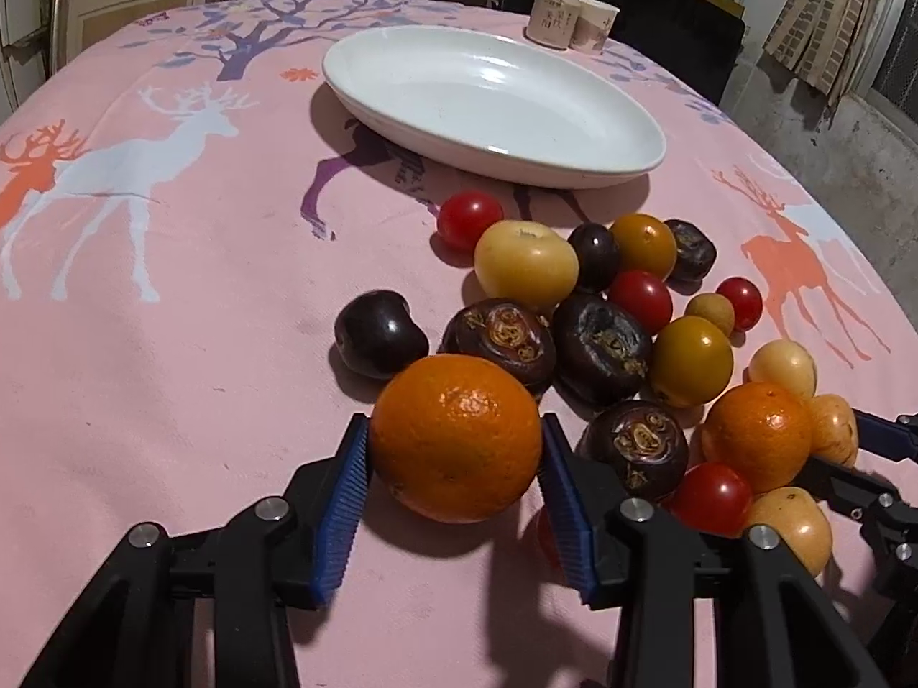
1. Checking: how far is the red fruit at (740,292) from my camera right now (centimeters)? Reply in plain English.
In this image, the depth of the red fruit at (740,292) is roughly 19.8 cm.
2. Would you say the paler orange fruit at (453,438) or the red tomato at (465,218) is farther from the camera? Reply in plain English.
Looking at the paler orange fruit at (453,438) and the red tomato at (465,218), the one further back is the red tomato.
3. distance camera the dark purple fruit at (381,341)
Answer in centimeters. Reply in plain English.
The depth of the dark purple fruit at (381,341) is 14.0 cm.
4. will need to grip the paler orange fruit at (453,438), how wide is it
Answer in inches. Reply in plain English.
The paler orange fruit at (453,438) is roughly 1.7 in across.
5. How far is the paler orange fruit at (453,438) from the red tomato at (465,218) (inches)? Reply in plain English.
The direct distance between the paler orange fruit at (453,438) and the red tomato at (465,218) works out to 4.7 in.
